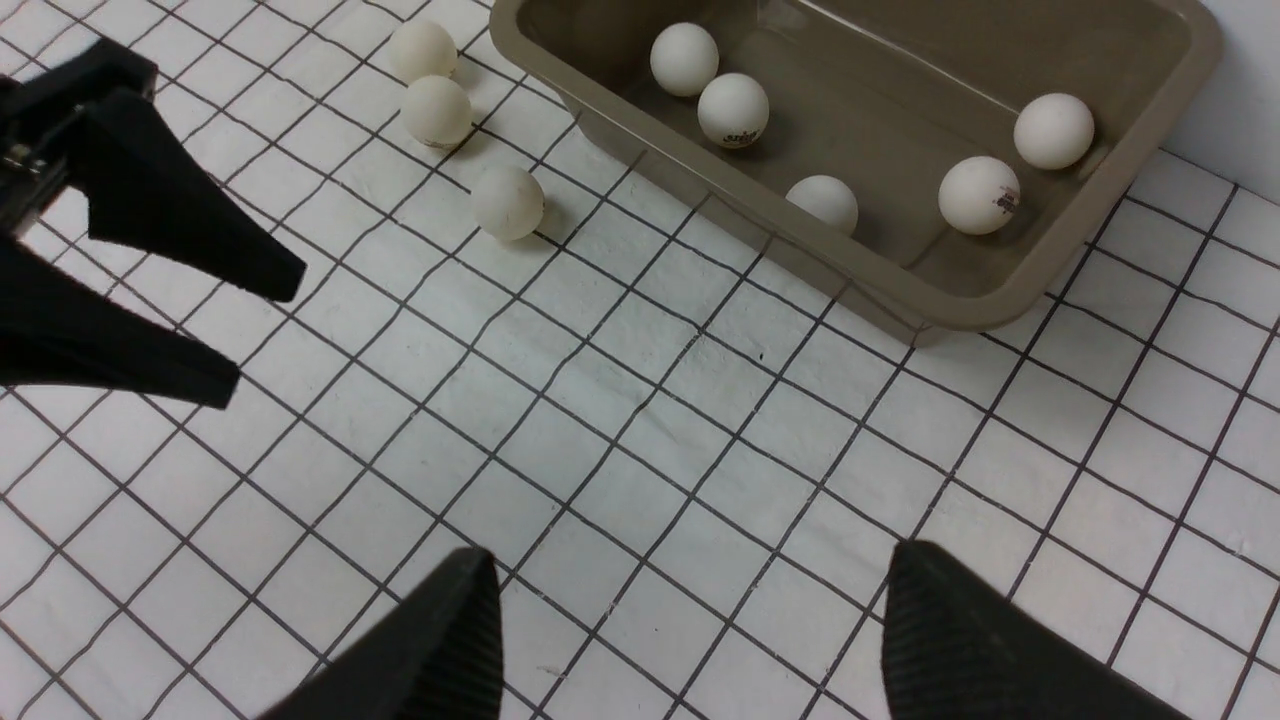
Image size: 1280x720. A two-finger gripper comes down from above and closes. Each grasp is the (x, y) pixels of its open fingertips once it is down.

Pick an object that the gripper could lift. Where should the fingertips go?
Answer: [[402, 155], [472, 86]]

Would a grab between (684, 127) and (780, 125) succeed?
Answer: Yes

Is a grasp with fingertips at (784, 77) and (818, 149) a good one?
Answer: No

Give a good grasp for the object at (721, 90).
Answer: [[681, 125], [784, 126]]

